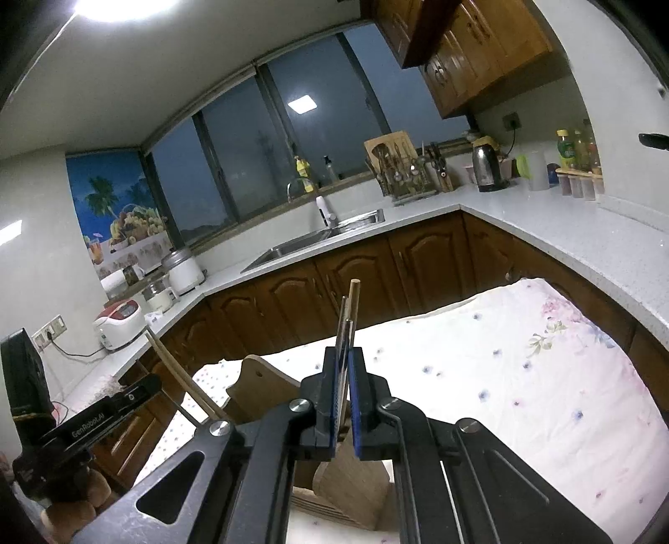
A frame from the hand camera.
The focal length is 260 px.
Where in the image can you see any holder?
347,481
How far back from the lens is the spot at 277,170?
Roughly 191.4 centimeters
Ranking the spot at 411,267 and the spot at 230,112 by distance from the camera, which comes out farther?
The spot at 230,112
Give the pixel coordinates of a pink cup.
I can't find the pink cup in this picture.
